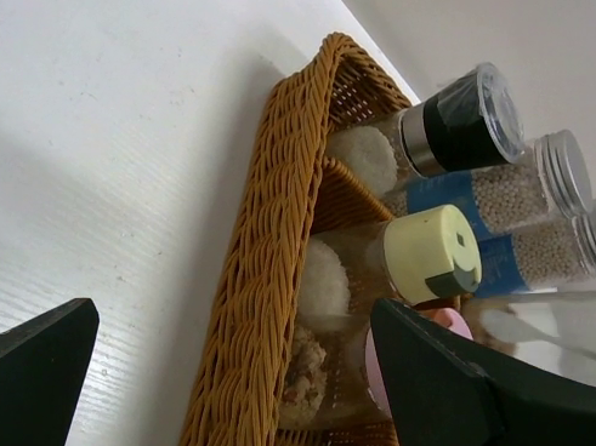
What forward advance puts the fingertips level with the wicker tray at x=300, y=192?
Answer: About 10.2 cm.
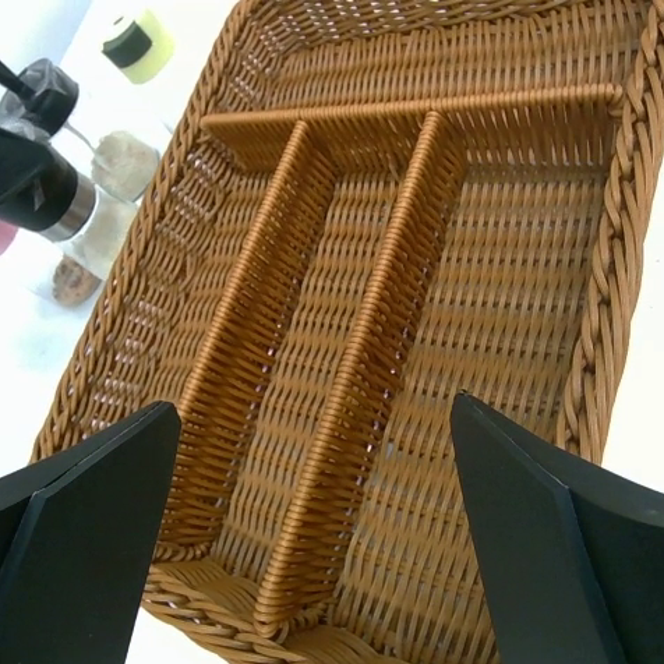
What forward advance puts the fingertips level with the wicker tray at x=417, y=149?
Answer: About 16.2 cm.
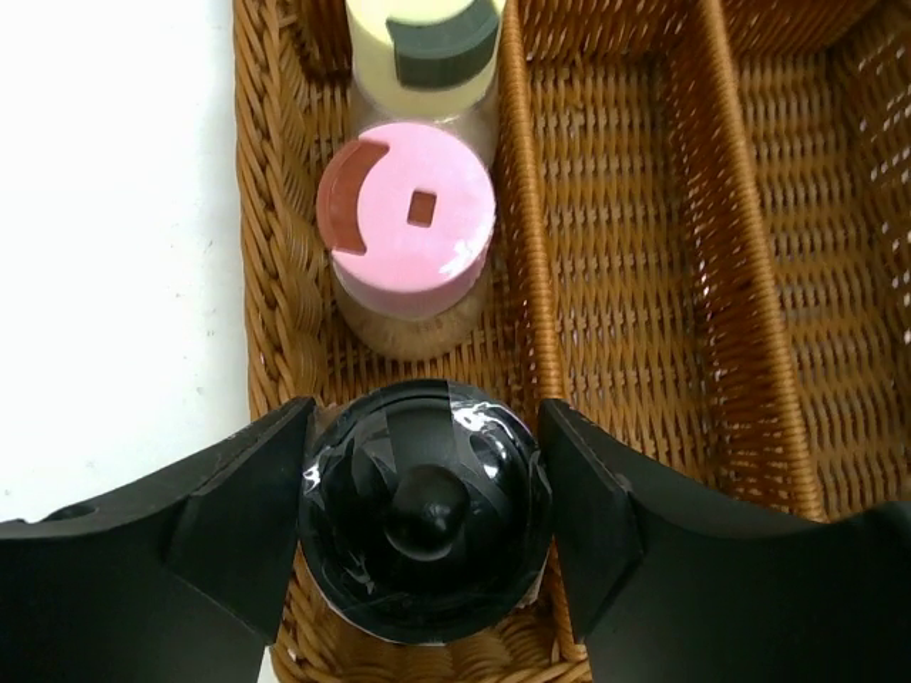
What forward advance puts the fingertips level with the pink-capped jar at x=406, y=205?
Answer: About 3.8 cm.
